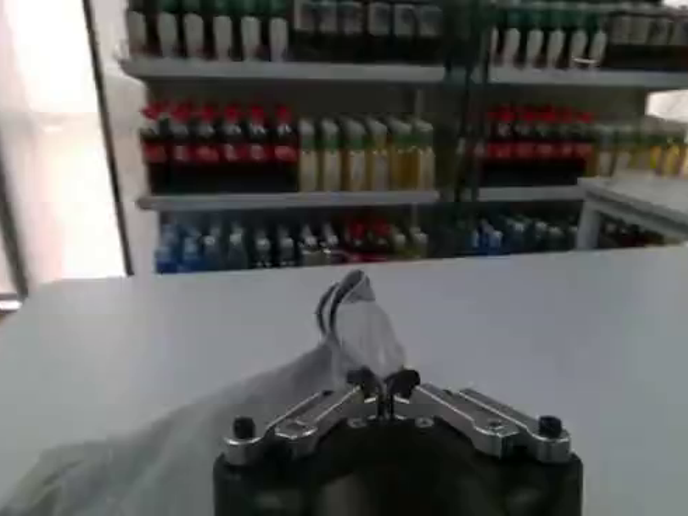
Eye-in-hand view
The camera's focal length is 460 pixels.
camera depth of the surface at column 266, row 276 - 62 cm
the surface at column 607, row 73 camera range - 142 cm
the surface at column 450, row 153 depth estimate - 137 cm
